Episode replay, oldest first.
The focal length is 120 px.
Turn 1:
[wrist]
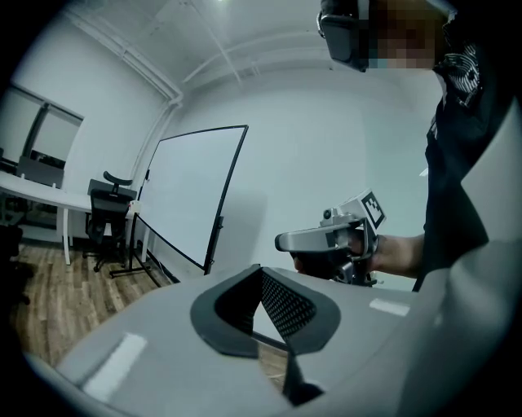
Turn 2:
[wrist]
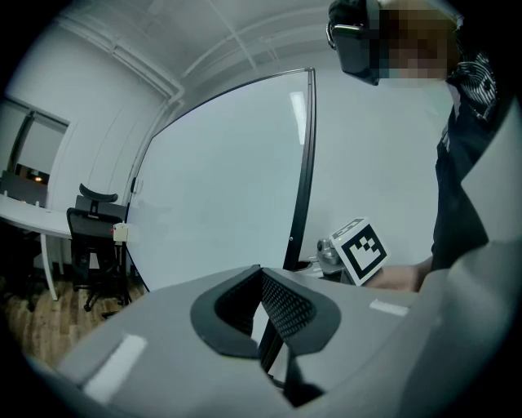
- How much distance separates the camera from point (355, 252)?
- That's 13.5cm.
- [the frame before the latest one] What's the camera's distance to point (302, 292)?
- I'd say 6.3cm.
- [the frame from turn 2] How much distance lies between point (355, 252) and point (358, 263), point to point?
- Roughly 1.7cm.
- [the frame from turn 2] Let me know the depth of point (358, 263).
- 13.1cm from the camera.
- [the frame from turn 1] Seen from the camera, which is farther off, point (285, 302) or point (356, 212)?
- It's point (356, 212).
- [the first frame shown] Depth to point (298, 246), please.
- That's 15.8cm.
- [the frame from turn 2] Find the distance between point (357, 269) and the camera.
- It's roughly 12.9cm from the lens.
